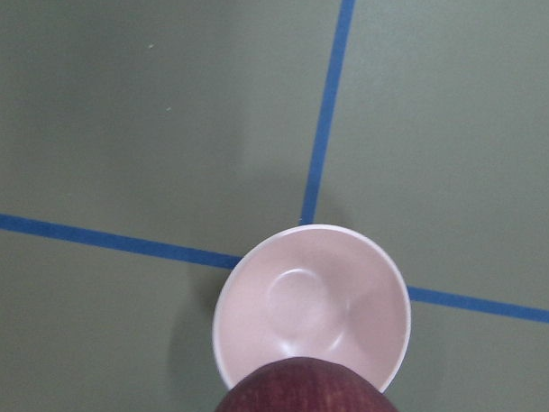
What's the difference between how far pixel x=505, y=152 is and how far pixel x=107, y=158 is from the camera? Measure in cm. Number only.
4.9
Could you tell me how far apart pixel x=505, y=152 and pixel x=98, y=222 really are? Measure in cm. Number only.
31.5
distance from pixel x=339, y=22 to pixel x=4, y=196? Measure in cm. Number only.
26.7
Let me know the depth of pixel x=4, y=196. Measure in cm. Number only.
27.9
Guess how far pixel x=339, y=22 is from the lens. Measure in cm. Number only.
31.5
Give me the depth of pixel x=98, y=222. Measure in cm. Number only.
28.8
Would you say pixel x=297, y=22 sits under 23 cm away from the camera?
no
